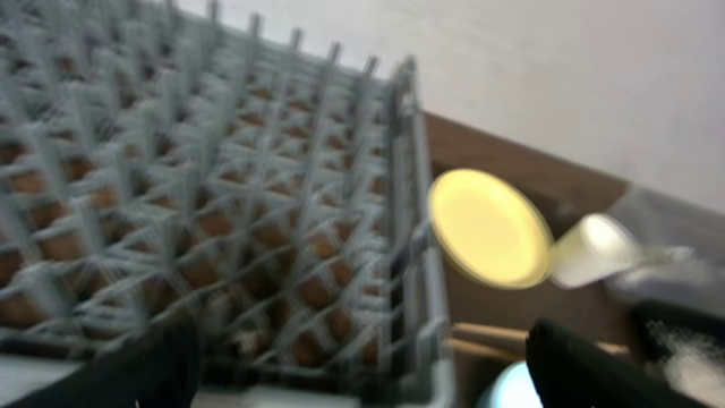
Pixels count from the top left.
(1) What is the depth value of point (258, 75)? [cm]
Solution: 50.3
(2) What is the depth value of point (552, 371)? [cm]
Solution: 8.4
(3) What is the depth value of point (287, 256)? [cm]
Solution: 36.6
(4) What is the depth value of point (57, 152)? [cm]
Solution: 33.9
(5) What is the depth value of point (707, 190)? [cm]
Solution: 76.5
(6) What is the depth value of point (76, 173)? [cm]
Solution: 33.8
